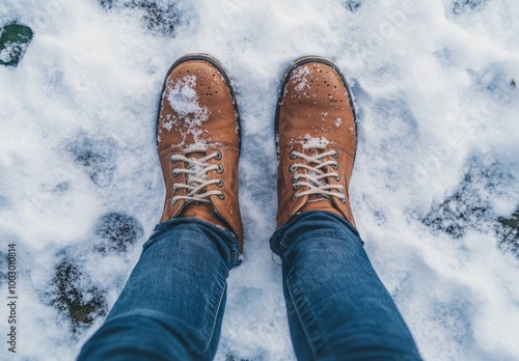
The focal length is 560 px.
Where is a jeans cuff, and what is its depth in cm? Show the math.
Location: (207, 227)
Edges: (155, 226), (237, 244)
Apparent size = sqrt((237 - 155)**2 + (244 - 226)**2) = 84 px
True size ~ 10.9 cm
Depth = focal length * true size / apparent size = 560 * 10.9 / 84 = 72.7 cm
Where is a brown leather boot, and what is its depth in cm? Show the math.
Location: (200, 143)
Edges: (192, 56), (240, 249)
Apparent size = sqrt((240 - 192)**2 + (249 - 56)**2) = 199 px
True size ~ 28.1 cm
Depth = focal length * true size / apparent size = 560 * 28.1 / 199 = 79.1 cm
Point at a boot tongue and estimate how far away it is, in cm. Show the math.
Location: (318, 197)
Edges: (310, 148), (322, 210)
Apparent size = sqrt((322 - 310)**2 + (210 - 148)**2) = 63 px
True size ~ 8.4 cm
Depth = focal length * true size / apparent size = 560 * 8.4 / 63 = 74.7 cm
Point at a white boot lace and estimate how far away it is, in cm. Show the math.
Location: (316, 173)
Edges: (296, 150), (342, 201)
Apparent size = sqrt((342 - 296)**2 + (201 - 150)**2) = 69 px
True size ~ 9.4 cm
Depth = focal length * true size / apparent size = 560 * 9.4 / 69 = 76.3 cm
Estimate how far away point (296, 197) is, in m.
0.761
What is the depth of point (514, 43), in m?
0.800
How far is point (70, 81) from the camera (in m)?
0.803
